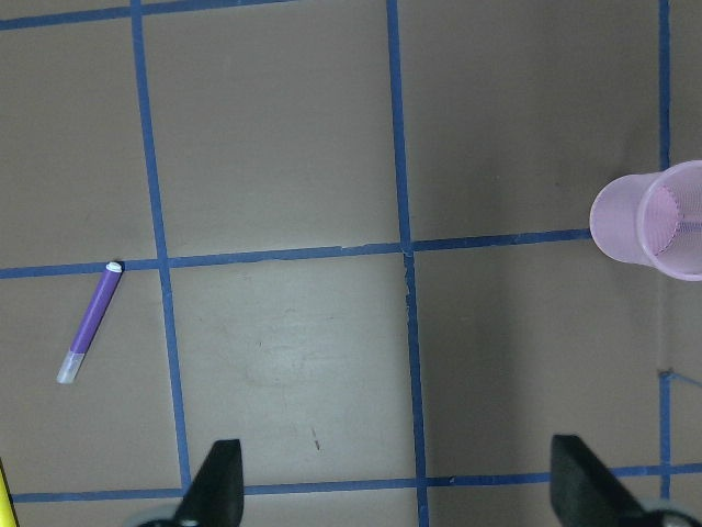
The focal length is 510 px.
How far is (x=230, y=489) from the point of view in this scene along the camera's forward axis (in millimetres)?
132

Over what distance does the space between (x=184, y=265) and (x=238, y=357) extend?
4.15 inches

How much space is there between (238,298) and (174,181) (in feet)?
0.42

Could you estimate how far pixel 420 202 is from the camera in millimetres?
484

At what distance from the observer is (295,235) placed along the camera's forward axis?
1.616ft

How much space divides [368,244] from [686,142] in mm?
308

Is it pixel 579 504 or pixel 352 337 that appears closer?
pixel 579 504

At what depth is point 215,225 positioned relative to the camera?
495 millimetres

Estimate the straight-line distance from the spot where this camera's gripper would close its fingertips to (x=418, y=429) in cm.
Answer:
36.7

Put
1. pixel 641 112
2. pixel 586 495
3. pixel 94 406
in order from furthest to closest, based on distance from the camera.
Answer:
pixel 94 406 > pixel 641 112 > pixel 586 495

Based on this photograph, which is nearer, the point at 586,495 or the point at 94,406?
the point at 586,495

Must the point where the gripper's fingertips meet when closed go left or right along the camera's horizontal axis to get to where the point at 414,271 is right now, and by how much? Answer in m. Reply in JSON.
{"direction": "right", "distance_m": 0.046}

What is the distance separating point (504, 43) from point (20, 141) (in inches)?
18.53

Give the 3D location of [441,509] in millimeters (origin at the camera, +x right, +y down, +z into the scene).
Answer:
(89, 247, 515)

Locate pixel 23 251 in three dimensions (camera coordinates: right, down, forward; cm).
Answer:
(-32.9, -1.4, 50.6)

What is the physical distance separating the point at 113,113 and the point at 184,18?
11.3 centimetres

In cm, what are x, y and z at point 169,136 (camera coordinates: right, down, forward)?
(-17.7, -12.3, 48.8)

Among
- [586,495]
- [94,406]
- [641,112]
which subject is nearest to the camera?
[586,495]

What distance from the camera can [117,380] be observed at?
0.52 m

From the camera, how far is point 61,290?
508mm

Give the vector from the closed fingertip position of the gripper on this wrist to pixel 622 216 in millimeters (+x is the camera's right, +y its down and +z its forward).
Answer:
(203, -96, 247)

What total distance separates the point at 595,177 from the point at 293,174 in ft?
0.93

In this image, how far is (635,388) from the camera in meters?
0.49

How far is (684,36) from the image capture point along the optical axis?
1.505ft

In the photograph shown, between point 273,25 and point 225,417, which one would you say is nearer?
point 273,25

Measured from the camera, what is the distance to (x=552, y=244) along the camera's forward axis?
483mm

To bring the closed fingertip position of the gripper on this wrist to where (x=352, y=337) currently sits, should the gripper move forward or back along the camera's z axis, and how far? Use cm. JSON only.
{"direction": "forward", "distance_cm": 34.0}
